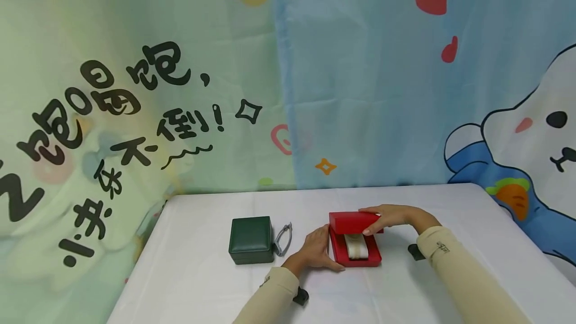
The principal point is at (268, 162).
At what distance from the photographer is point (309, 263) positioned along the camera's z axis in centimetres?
51.3

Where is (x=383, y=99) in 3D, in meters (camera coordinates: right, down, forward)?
(0.252, -0.154, 0.503)

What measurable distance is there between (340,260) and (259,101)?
1.527 ft

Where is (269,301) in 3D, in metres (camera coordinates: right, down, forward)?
(0.002, 0.277, 0.413)

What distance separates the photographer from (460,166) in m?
0.688

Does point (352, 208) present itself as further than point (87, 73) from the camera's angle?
Yes

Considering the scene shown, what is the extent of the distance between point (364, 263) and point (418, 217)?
18.7 cm

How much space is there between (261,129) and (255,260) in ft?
1.220

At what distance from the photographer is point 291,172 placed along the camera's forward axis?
72.8 centimetres

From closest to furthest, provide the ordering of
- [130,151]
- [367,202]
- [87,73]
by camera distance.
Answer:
[87,73], [130,151], [367,202]

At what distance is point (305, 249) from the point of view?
0.541m

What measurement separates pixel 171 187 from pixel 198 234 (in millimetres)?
210

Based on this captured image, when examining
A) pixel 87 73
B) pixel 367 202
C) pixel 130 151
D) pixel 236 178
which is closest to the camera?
pixel 87 73

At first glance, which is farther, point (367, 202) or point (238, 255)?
point (367, 202)

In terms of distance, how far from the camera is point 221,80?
1.713 feet

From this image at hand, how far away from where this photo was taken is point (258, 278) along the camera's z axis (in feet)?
1.842

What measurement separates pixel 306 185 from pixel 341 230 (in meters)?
0.262

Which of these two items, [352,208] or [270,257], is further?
[352,208]

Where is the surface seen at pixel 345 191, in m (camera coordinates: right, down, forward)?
(0.249, 0.106, 0.748)

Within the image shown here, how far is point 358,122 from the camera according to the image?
56.4cm

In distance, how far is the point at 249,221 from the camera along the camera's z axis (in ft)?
2.009

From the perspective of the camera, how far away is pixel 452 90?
0.493m

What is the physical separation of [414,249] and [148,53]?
2.316 ft
